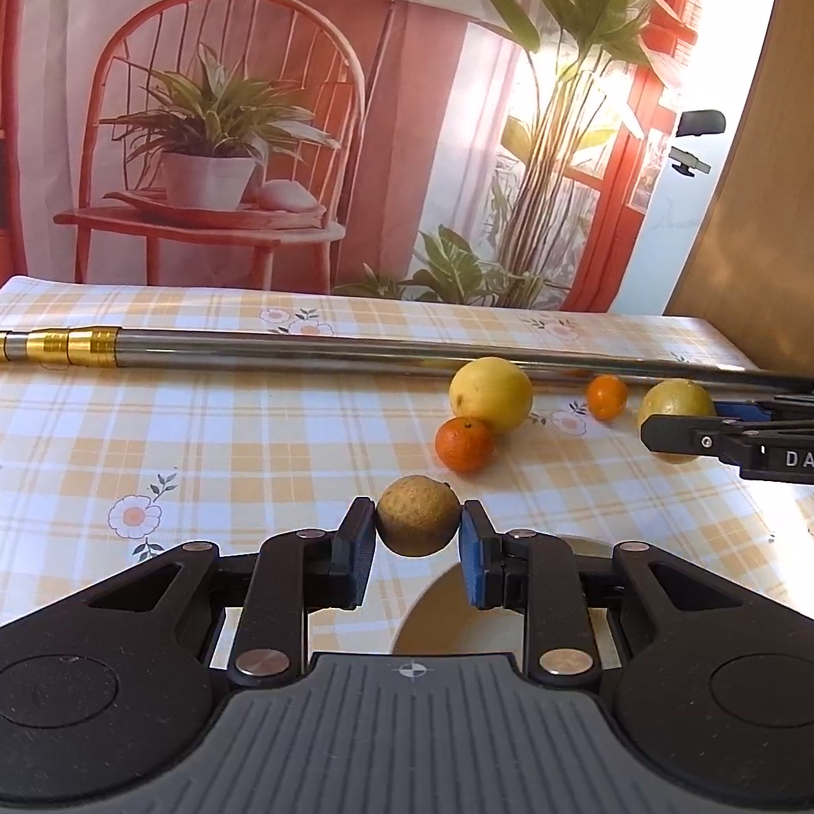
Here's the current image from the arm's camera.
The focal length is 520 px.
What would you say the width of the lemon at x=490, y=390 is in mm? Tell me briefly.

Best guess: 58 mm.

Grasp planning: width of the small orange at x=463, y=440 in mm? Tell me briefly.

Just about 39 mm.

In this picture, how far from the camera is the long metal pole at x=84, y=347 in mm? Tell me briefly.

It's roughly 324 mm from the lens.

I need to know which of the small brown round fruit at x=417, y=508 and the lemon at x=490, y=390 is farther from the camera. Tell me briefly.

The lemon is further.

